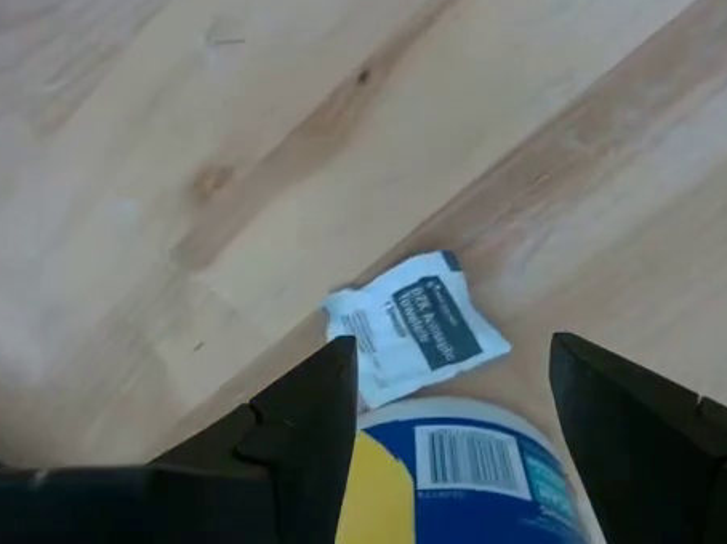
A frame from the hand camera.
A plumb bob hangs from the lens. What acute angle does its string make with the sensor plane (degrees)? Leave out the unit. 63
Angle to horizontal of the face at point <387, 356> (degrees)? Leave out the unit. 3
